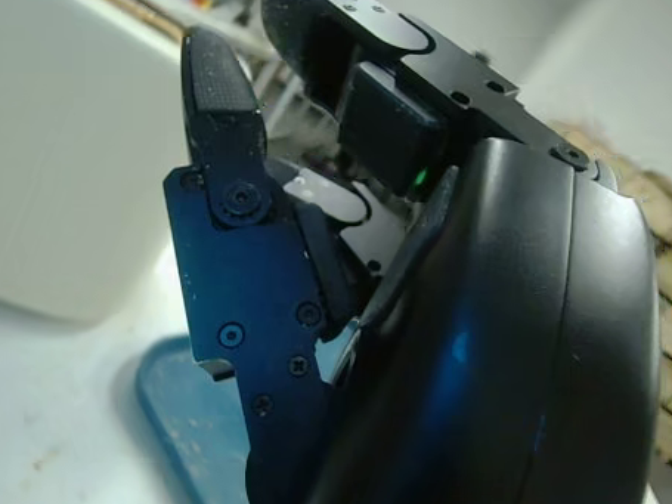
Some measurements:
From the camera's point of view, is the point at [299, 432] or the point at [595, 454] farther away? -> point at [299, 432]
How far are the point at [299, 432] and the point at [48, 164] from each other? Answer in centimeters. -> 19.8
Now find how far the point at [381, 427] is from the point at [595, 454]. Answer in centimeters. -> 2.5
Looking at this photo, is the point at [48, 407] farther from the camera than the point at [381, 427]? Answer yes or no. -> yes
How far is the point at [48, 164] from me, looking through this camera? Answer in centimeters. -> 20.8
